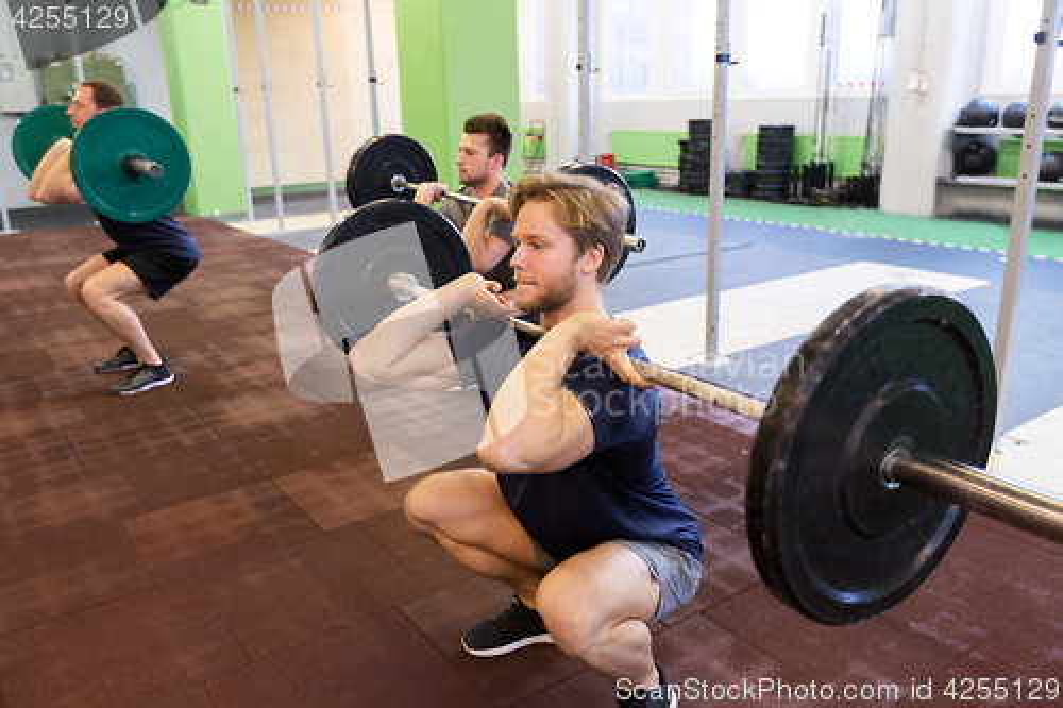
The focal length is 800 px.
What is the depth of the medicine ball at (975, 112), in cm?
684.8
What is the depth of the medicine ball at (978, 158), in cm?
699.2
